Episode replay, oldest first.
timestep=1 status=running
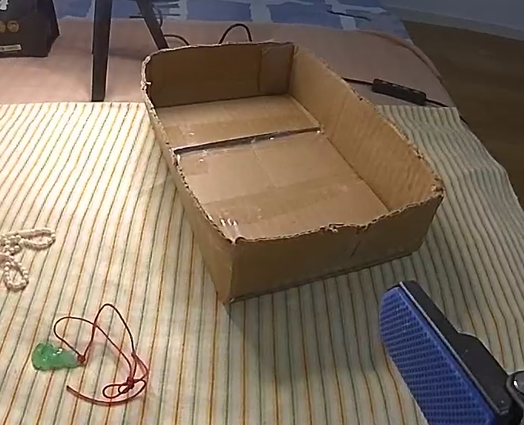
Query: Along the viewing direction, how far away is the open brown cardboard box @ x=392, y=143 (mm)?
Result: 375 mm
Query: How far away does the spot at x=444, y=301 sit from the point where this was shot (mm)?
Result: 334 mm
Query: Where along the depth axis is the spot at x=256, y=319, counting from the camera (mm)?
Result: 306 mm
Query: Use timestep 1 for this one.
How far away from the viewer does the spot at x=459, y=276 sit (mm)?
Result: 351 mm
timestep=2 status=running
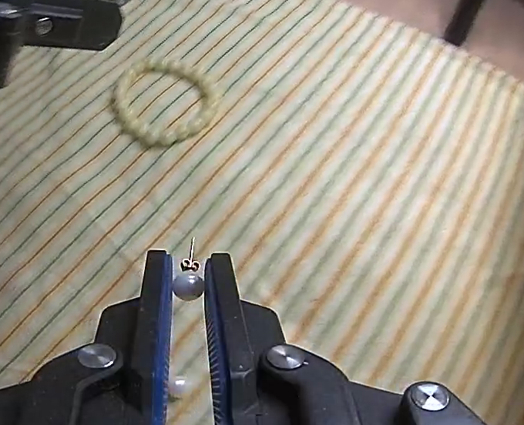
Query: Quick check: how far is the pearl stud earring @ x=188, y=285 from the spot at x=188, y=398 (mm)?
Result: 77 mm
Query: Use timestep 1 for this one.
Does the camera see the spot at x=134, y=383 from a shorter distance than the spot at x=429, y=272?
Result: yes
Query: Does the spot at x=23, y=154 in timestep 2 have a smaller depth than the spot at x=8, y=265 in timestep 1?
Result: yes
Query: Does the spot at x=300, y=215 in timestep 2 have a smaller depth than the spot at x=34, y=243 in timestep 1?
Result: yes
